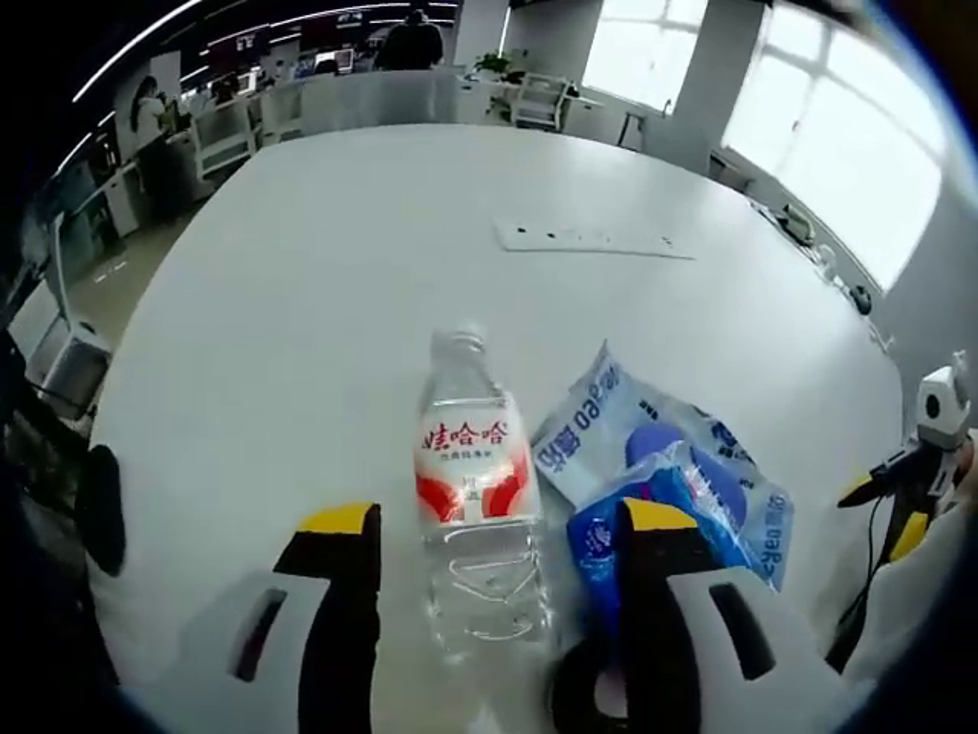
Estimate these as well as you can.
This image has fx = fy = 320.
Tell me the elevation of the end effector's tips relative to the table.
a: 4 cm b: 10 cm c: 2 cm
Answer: a
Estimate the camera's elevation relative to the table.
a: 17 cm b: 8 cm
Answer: a
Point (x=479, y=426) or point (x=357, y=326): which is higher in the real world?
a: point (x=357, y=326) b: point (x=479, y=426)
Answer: b
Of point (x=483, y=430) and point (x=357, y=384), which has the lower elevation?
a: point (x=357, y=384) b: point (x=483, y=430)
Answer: a
